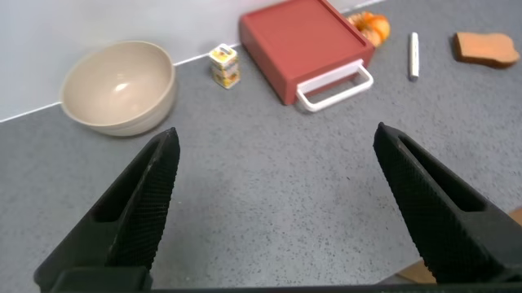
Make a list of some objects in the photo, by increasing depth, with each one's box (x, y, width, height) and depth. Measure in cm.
small juice carton: [209, 44, 31, 45], 51.0 cm
red drawer box: [240, 0, 134, 112], 52.0 cm
beige bowl: [60, 42, 115, 94], 54.3 cm
brown sponge: [453, 32, 67, 36], 57.0 cm
orange pumpkin: [347, 11, 44, 36], 58.4 cm
white marker: [409, 32, 10, 49], 60.6 cm

